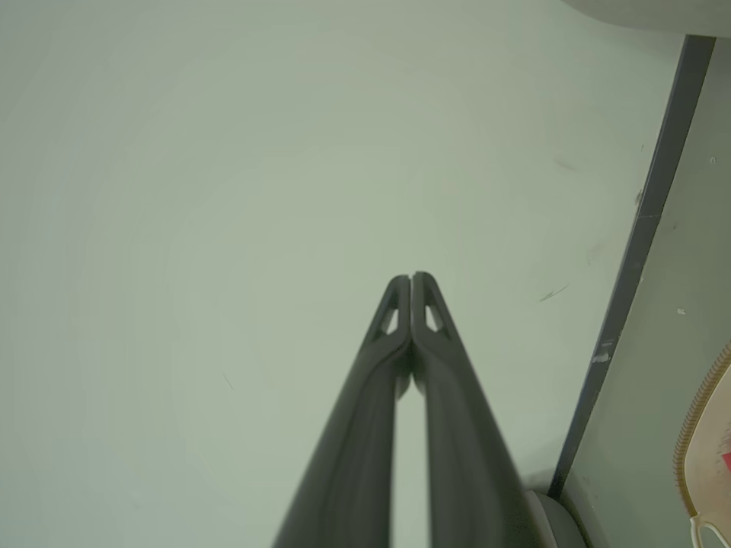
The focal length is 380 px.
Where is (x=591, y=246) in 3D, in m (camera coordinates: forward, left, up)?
(0.648, -0.404, 0.048)

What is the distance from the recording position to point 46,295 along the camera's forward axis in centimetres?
58.3

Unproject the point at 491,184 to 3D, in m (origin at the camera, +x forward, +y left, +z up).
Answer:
(0.568, -0.195, 0.137)

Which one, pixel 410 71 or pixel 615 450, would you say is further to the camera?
pixel 615 450

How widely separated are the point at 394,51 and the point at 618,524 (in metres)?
1.040

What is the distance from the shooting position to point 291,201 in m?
0.551

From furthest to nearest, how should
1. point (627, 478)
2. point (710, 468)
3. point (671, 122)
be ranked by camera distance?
point (627, 478) → point (671, 122) → point (710, 468)

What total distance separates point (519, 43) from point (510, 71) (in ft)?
0.105

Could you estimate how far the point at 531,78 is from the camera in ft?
1.572

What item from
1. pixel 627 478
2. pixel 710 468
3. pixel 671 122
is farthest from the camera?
pixel 627 478

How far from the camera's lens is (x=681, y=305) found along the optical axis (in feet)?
1.817

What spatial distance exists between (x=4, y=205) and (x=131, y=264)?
0.165 m

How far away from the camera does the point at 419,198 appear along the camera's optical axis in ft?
1.870

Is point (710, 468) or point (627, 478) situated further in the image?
point (627, 478)

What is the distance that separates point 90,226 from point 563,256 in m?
0.736

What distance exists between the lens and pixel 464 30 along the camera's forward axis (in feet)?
1.454

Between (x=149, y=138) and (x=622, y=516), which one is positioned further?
(x=622, y=516)

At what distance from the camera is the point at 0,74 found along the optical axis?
1.424ft

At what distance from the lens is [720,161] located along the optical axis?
0.456 meters

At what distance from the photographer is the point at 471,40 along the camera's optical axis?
450 millimetres

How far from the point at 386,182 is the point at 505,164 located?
0.592 feet

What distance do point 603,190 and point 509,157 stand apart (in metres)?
0.185

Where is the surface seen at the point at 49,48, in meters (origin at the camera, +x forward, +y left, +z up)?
(0.424, 0.348, 0.248)
